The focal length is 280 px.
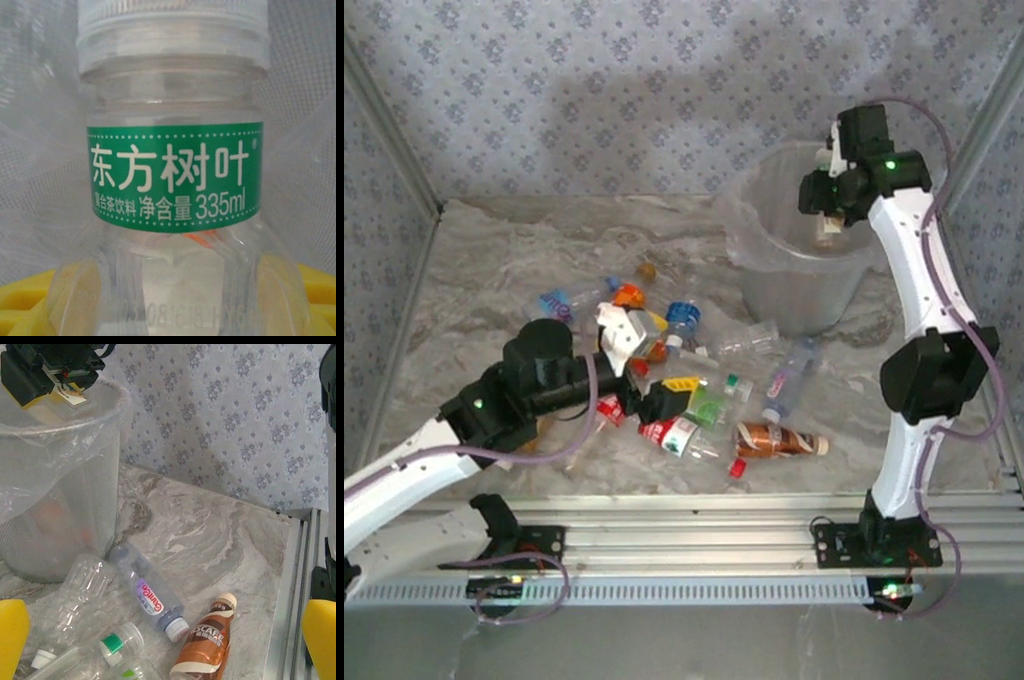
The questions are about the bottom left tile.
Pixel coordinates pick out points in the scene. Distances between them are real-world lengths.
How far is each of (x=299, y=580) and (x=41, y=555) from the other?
46.2cm

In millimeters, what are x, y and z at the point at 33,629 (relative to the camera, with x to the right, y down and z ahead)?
(-199, 173, 396)

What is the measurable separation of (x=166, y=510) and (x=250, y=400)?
32.0cm

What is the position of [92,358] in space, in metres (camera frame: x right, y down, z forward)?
(-0.095, -0.193, 0.340)

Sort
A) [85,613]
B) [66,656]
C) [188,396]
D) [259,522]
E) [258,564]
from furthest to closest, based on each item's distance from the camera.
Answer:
[188,396]
[259,522]
[258,564]
[85,613]
[66,656]

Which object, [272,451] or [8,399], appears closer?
[8,399]

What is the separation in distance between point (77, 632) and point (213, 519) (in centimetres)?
37.0

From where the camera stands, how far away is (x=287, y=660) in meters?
0.404

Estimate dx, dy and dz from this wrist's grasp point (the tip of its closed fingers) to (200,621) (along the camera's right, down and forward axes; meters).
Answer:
(0.047, 0.119, 0.292)

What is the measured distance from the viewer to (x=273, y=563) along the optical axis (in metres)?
0.543

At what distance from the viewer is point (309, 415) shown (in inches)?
23.68

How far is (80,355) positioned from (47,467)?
0.135m

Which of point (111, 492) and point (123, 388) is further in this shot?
point (111, 492)

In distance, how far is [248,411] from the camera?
65.1 centimetres

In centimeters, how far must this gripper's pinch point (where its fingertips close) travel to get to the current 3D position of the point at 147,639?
34.5

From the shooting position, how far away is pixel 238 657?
1.290 ft

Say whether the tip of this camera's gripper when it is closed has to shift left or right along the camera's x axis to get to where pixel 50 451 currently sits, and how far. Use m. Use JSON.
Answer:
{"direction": "left", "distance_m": 0.127}

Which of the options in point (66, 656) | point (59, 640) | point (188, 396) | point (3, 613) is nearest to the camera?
point (3, 613)

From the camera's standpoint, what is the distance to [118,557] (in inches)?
18.27

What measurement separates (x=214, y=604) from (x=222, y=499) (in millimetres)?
334

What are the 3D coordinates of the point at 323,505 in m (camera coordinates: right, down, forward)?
(0.389, -0.017, 0.690)

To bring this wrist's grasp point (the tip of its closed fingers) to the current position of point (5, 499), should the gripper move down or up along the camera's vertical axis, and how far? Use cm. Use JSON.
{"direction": "up", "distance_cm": 4.9}

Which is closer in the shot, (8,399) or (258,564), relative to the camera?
(8,399)

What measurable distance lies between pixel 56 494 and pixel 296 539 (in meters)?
0.512

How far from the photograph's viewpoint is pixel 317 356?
21.30 inches

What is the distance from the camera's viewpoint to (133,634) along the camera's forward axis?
14.25 inches

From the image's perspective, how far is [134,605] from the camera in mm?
444
